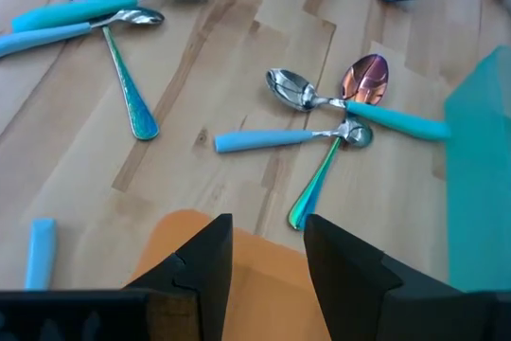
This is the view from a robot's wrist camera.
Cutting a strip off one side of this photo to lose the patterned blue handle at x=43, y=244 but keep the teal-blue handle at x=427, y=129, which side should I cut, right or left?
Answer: Left
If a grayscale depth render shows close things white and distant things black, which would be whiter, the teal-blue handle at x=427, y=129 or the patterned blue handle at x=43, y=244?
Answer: The patterned blue handle
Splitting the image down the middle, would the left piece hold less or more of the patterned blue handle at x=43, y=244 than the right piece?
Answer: More
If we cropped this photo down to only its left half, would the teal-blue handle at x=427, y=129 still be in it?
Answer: No
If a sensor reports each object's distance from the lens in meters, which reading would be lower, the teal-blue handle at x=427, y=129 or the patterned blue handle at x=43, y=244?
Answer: The patterned blue handle
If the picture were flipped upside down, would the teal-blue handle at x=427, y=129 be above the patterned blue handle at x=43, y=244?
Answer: No
